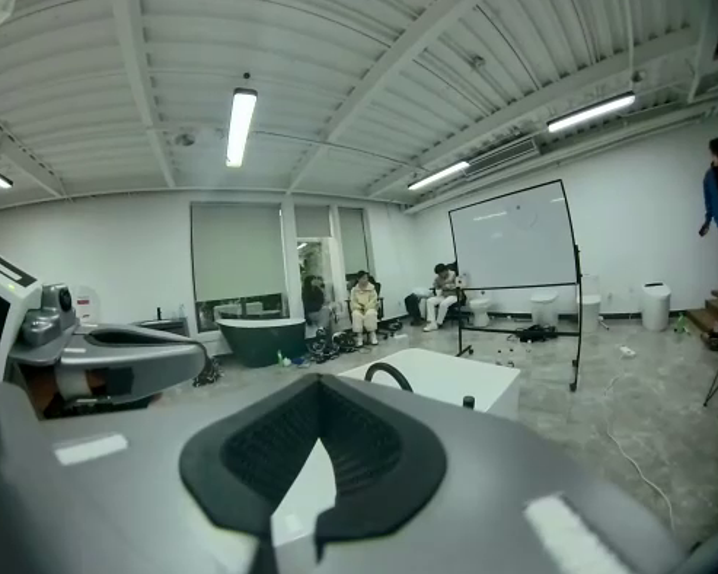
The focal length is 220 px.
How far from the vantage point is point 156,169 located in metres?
1.948

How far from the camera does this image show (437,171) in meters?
3.112

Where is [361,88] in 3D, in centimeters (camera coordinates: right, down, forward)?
(9.0, -174.9, 151.5)

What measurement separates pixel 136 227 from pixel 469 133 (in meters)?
4.822

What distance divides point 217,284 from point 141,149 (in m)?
2.171

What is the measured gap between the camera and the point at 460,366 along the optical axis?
3.921 feet

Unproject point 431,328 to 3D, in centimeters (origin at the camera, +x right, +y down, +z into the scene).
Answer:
(126.3, 72.0, 376.9)

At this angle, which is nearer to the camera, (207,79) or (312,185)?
(207,79)

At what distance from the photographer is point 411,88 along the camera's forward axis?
165.6cm

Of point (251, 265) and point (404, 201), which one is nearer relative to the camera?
point (251, 265)

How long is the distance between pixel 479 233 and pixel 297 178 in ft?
8.260

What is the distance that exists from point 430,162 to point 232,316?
12.723 feet

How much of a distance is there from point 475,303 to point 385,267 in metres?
1.883

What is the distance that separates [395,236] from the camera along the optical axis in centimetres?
478.5

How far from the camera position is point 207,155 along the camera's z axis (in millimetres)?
2060

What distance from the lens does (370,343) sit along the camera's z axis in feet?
11.225

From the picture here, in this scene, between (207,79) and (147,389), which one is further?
(207,79)

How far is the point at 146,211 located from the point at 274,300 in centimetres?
250.8

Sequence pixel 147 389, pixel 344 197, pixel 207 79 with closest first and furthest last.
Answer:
pixel 147 389
pixel 207 79
pixel 344 197

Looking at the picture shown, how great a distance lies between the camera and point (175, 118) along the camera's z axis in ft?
4.264

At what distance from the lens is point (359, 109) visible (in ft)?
5.558

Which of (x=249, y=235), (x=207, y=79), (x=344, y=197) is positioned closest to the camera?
(x=207, y=79)

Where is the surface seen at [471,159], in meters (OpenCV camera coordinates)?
(1.765, -1.882, 2.908)
